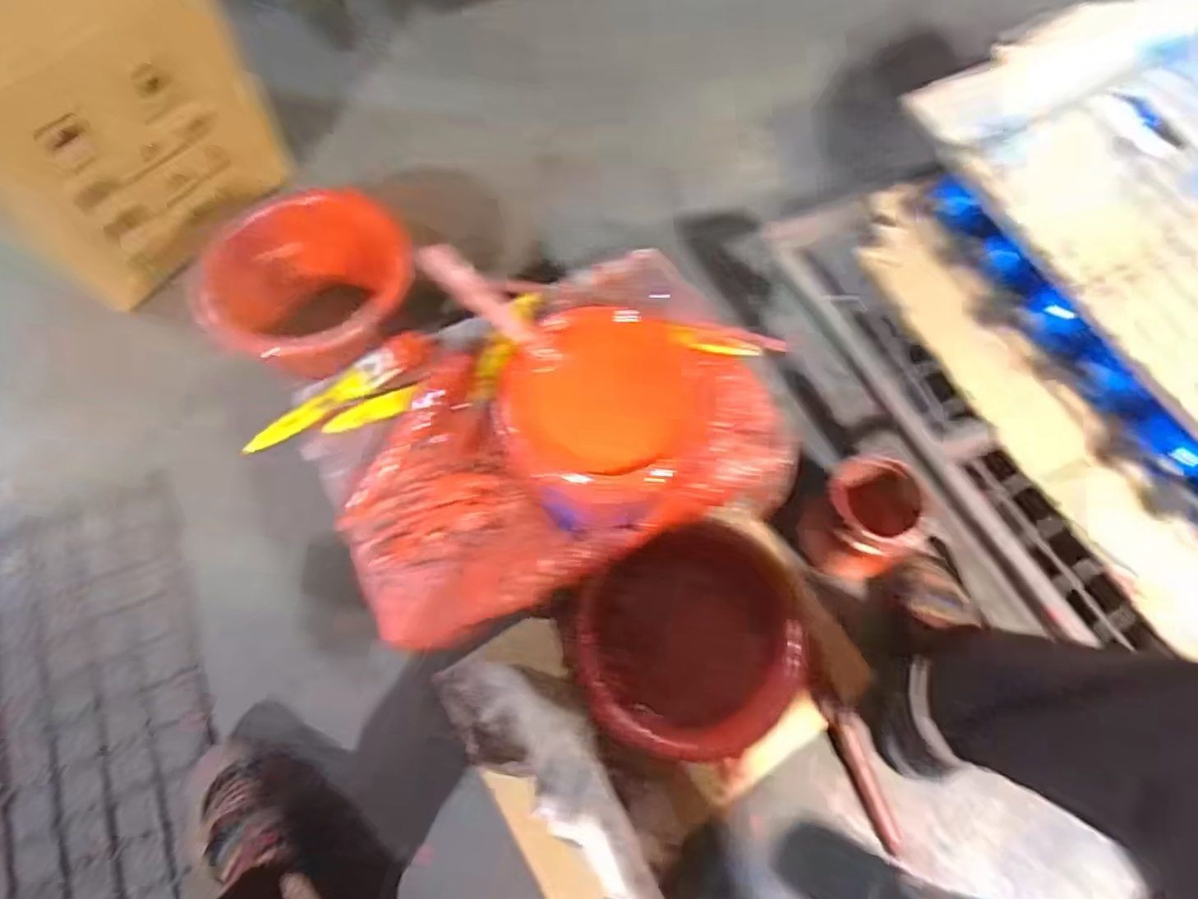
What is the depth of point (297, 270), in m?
0.637
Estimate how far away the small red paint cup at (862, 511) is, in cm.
68.1
